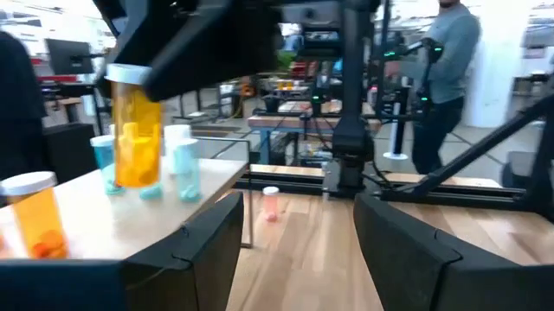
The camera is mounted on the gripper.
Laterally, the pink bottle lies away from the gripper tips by 27 mm left.
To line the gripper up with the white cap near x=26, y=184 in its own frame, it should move 174 mm left and 22 mm down.
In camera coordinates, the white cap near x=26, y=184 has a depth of 179 mm.
